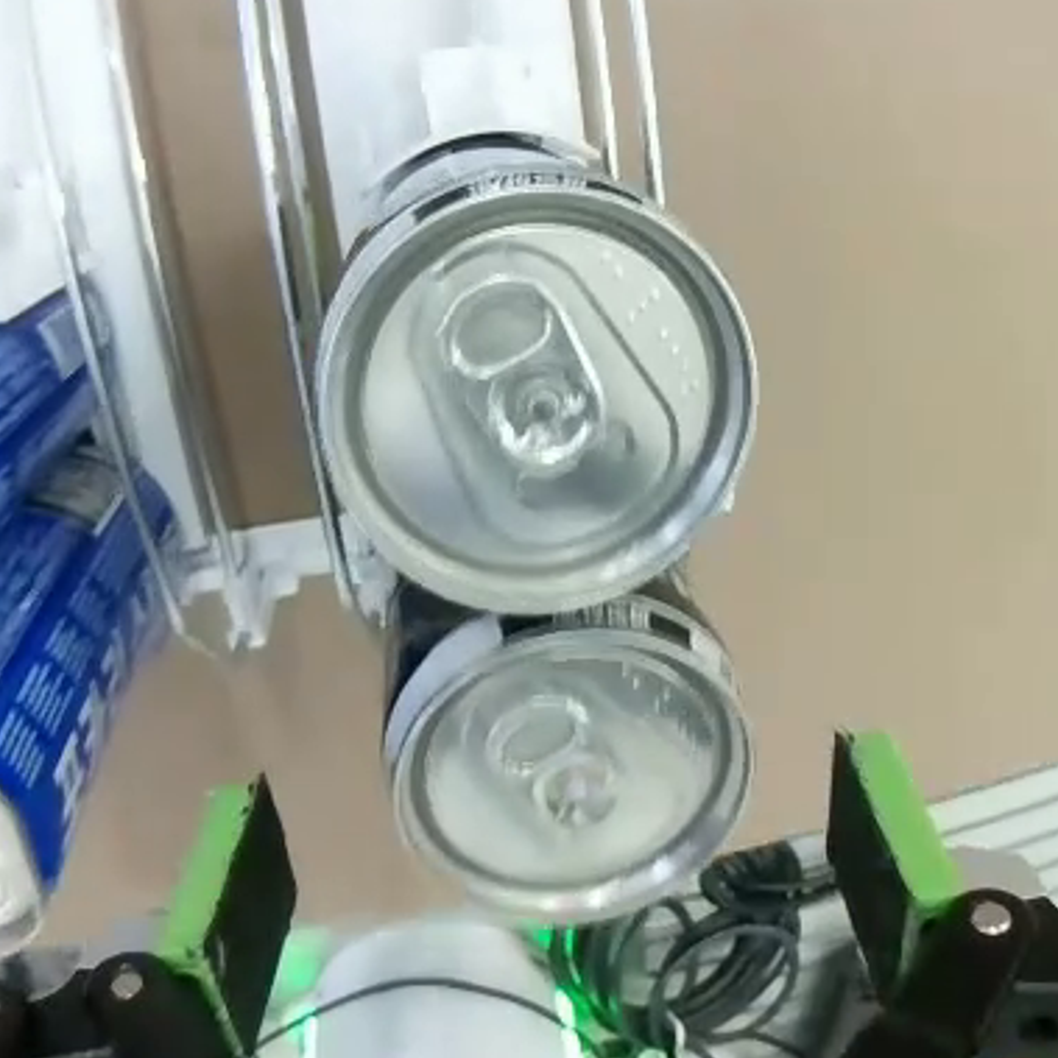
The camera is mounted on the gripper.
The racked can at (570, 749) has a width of 5.3 cm.
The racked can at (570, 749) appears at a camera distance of 14.0 cm.
